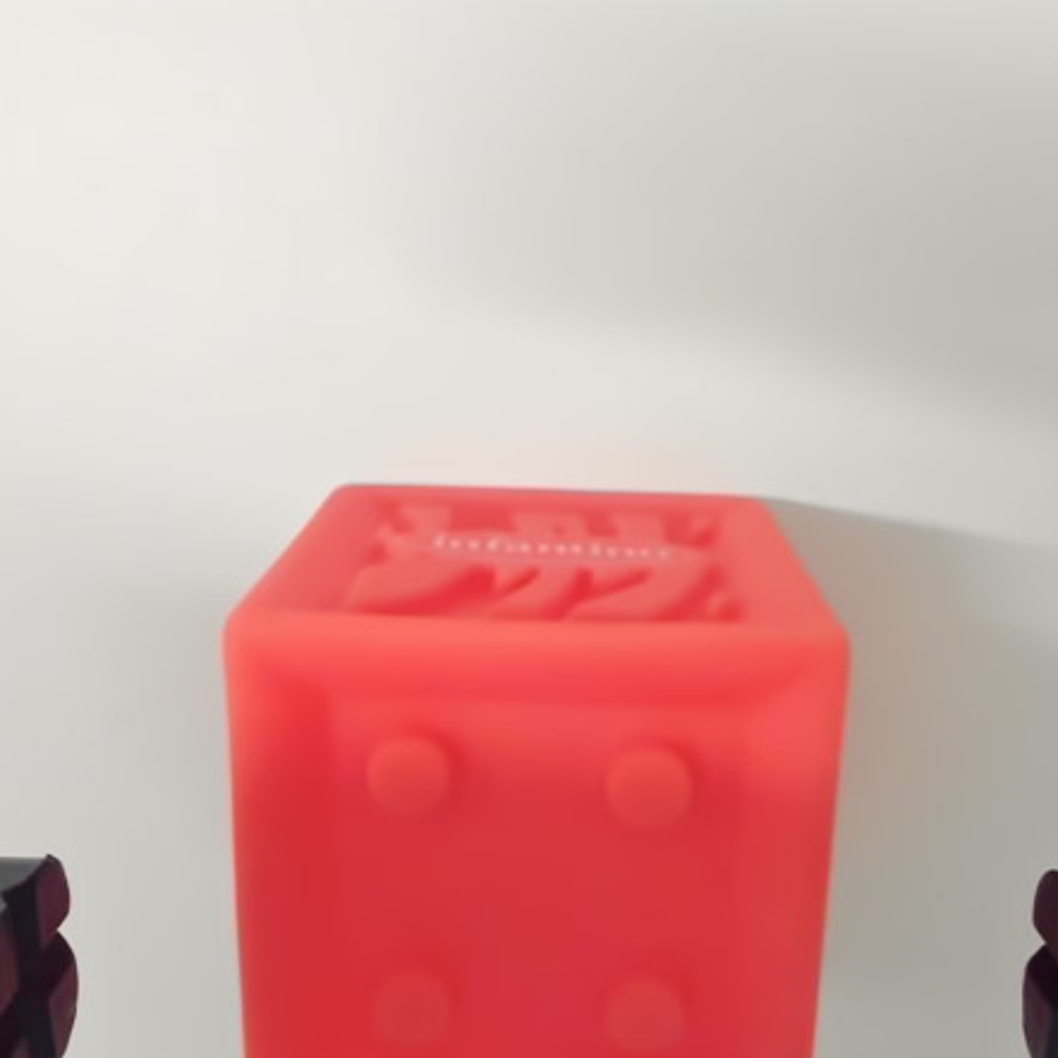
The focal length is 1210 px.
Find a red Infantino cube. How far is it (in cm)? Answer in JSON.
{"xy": [537, 719], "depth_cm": 10.6}
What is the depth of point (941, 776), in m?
0.160
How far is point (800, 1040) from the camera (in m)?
0.115
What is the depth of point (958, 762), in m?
0.160
